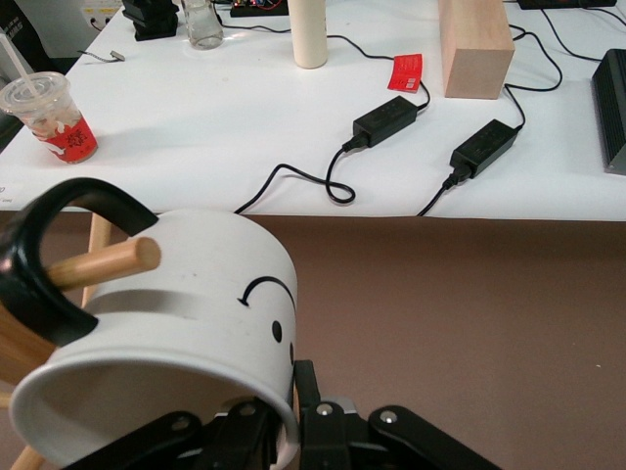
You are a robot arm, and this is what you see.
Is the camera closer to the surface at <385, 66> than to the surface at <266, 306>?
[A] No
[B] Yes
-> [A]
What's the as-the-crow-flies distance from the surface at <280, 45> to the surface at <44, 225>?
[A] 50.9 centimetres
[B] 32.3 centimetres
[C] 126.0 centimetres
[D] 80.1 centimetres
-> [D]
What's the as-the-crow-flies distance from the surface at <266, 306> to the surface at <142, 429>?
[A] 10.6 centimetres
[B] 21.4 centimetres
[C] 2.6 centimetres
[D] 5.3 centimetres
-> [D]
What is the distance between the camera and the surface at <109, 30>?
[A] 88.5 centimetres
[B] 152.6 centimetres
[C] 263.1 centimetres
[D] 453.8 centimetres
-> [A]
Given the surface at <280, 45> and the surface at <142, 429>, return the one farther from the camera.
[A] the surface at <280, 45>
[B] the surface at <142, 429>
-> [A]
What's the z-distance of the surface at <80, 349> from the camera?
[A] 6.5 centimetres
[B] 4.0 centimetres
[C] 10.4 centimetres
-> [C]
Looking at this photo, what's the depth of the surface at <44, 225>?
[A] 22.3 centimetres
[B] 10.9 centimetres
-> [B]
